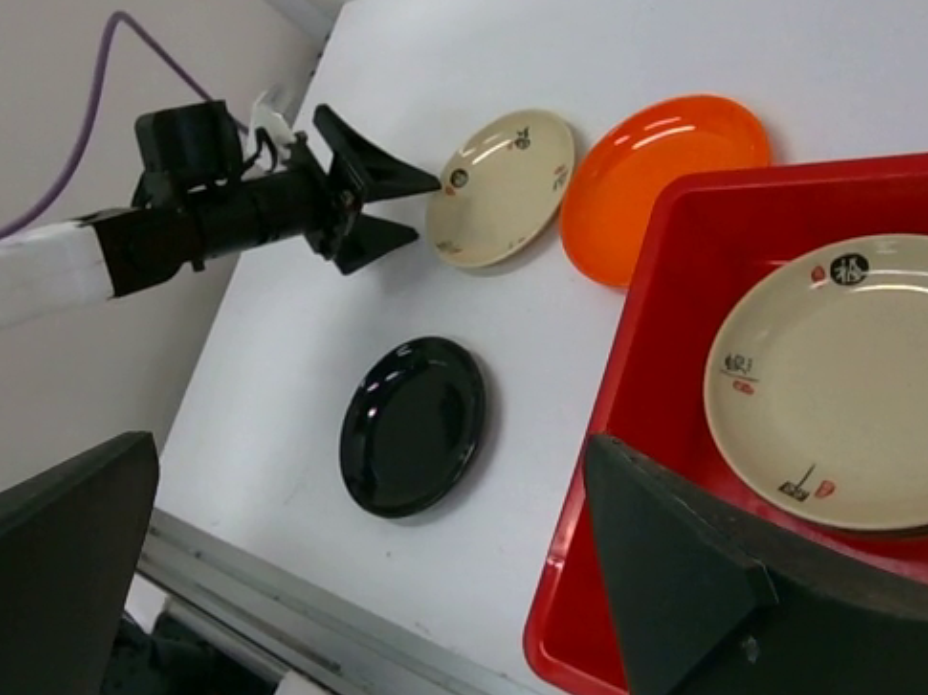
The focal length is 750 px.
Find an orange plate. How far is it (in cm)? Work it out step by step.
Pixel: (682, 136)
Opposite edges: (567, 253), (738, 105)
Span in the image = √((738 - 567)² + (253 - 105)²) = 226 px
Actual span ≈ 14.8 cm
Depth = focal length × actual span / span in the image = 750 × 14.8 / 226 = 49.1 cm
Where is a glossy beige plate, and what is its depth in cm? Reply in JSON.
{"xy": [848, 368], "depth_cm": 37.1}
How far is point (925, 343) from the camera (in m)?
0.351
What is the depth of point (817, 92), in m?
0.478
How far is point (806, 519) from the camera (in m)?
0.350
